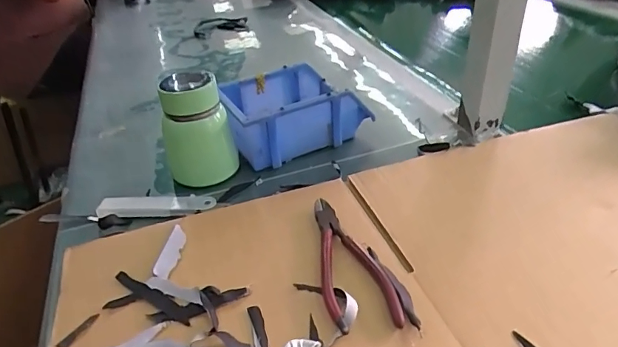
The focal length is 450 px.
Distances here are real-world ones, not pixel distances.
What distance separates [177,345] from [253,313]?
63 millimetres

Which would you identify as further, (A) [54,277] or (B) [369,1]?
(B) [369,1]

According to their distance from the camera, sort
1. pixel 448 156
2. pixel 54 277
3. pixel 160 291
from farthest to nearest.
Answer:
1. pixel 448 156
2. pixel 54 277
3. pixel 160 291

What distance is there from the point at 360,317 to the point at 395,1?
101.4cm

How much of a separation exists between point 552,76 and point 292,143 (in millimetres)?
1584

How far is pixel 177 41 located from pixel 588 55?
148.5 cm

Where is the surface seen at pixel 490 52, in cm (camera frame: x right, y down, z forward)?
(20.6, -13.8, 51.1)

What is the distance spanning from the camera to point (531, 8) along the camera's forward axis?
240.3cm

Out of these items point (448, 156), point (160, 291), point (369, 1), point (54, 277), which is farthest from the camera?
point (369, 1)

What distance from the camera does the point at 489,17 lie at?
0.497 m

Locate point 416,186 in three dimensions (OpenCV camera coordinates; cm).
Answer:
(11.7, 1.4, 49.0)

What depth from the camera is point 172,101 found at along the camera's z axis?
1.578ft

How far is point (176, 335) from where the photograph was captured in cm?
34.8

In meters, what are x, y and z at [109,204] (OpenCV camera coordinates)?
(-0.220, 0.034, 0.495)

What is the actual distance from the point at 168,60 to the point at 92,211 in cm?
53.9

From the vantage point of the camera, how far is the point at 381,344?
0.336 meters

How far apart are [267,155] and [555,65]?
5.274ft

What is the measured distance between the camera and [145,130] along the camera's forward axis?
2.205 feet

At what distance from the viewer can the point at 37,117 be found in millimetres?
1313

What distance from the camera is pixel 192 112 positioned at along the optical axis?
19.26 inches

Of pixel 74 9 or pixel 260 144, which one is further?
pixel 74 9

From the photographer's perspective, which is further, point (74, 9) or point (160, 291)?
point (74, 9)

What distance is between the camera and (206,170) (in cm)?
53.7
